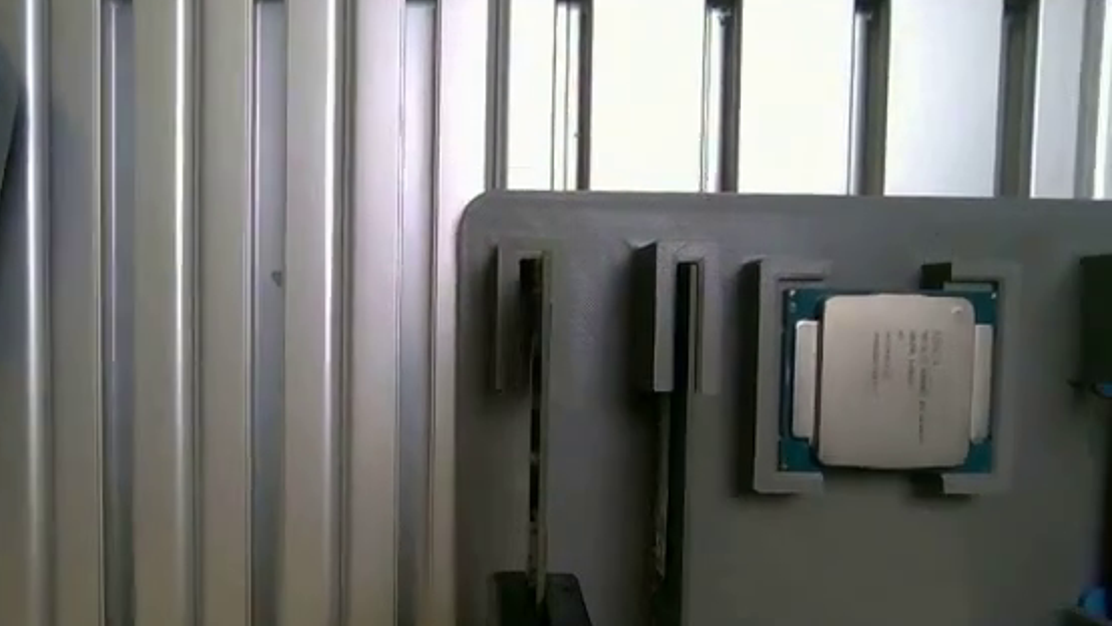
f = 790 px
Q: would the processor chip be more than 2 centimetres across
A: Yes.
